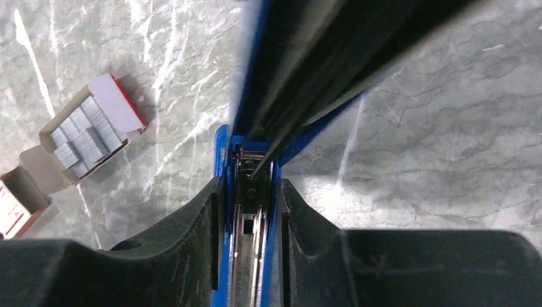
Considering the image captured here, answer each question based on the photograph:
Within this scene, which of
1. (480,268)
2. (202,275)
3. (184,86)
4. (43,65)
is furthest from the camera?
(43,65)

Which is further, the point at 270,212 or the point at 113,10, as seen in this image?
the point at 113,10

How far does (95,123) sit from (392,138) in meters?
0.17

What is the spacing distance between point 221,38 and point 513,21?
4.59 inches

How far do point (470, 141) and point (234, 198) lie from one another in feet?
0.32

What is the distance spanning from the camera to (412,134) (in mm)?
138

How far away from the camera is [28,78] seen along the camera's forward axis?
0.21 metres

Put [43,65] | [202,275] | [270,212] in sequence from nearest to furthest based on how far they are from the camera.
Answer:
[202,275] → [270,212] → [43,65]

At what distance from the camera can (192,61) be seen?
0.16m

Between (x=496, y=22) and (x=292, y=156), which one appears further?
(x=292, y=156)

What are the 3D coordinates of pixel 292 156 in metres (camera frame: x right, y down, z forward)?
(0.010, 0.001, 0.160)

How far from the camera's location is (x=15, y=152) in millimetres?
243

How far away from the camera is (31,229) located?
10.60 inches

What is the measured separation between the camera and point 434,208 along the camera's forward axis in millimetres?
145

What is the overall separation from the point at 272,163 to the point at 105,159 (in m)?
0.12

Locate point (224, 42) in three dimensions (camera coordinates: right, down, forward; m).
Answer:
(-0.022, -0.053, 0.154)

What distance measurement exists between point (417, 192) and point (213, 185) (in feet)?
0.29

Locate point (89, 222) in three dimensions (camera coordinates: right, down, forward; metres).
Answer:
(-0.134, 0.051, 0.238)

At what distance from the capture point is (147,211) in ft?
0.69

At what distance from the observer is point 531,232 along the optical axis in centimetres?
13.4

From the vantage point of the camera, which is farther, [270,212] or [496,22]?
[270,212]

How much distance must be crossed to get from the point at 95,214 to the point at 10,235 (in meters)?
0.09

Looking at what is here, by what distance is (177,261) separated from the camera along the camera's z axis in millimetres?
65
